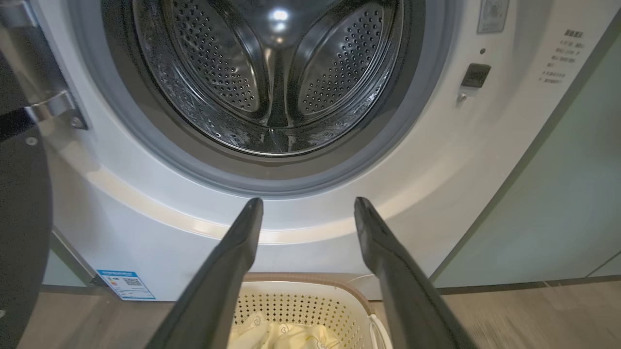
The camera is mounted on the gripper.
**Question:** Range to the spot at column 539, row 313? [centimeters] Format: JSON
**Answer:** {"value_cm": 52.5}

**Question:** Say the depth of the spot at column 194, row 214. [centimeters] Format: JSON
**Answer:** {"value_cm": 32.4}

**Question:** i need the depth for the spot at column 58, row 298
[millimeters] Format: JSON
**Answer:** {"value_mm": 482}

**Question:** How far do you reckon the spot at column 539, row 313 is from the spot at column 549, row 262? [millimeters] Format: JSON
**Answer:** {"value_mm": 192}

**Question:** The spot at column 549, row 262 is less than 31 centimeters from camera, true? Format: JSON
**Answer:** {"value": false}

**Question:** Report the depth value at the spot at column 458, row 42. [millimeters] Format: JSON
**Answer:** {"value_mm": 204}

